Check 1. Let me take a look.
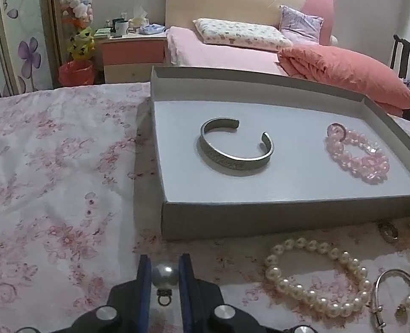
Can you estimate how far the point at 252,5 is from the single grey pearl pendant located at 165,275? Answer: 221.5 cm.
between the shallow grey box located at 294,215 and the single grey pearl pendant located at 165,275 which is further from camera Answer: The shallow grey box.
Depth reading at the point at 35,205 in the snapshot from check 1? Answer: 15.7 cm.
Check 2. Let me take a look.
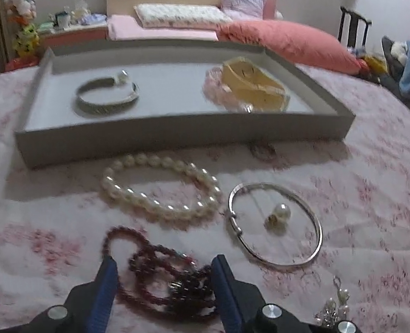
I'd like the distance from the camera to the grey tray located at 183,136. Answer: 19.9 cm.
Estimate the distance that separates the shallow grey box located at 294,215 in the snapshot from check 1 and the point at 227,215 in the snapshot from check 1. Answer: 4.5 cm.
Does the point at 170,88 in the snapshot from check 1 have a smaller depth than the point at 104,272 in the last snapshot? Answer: No.
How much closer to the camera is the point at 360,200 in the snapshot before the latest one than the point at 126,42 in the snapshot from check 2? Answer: 15.8 cm.
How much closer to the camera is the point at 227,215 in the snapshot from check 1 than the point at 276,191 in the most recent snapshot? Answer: 5.1 cm.
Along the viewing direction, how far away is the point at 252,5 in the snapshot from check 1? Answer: 180.2 cm.
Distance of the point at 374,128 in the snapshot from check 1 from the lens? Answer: 33.0 cm.
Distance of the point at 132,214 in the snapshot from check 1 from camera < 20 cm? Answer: Yes.
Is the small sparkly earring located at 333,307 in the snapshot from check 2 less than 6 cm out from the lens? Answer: No.
